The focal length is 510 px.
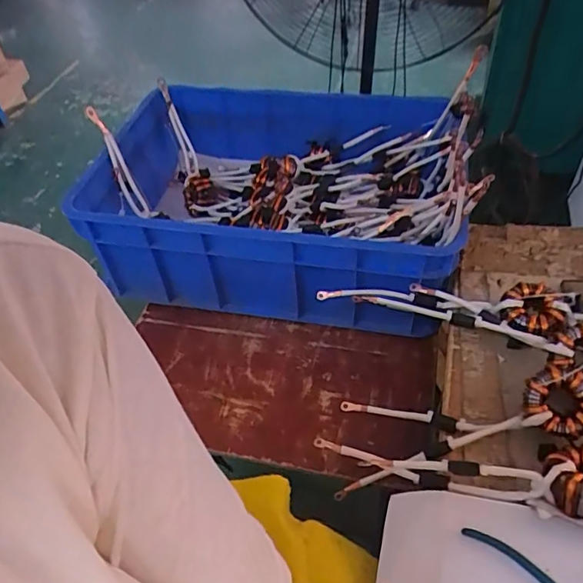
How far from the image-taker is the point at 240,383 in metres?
0.794

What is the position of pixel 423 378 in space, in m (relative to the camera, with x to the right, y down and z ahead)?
(0.199, 0.131, 0.775)

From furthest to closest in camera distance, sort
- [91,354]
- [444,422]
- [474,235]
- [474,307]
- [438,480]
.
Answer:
[474,235] > [474,307] > [444,422] > [438,480] > [91,354]

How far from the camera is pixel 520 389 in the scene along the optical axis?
636 mm

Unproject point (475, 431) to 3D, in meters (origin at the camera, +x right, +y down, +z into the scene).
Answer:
(0.215, 0.163, 0.599)

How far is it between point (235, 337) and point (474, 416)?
399 millimetres

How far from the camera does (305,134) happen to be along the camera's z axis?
106.0cm

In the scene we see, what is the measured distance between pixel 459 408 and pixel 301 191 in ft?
1.558

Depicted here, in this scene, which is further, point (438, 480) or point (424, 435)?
point (424, 435)

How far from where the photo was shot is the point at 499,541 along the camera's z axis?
502mm

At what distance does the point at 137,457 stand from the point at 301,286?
1.964 feet

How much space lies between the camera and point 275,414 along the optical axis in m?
0.757

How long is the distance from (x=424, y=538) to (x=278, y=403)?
30.5 centimetres

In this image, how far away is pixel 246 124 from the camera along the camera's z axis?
1061 mm

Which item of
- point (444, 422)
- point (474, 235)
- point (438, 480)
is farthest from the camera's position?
point (474, 235)

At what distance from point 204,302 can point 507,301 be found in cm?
48.3

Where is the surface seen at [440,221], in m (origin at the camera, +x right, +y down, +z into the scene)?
(0.215, -0.102, 0.741)

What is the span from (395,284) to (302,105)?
0.475 m

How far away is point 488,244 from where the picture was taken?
0.822m

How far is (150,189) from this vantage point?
3.661 ft

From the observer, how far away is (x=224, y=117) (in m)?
1.025

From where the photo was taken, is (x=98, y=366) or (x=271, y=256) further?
(x=271, y=256)

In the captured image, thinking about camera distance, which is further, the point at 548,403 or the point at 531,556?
the point at 548,403
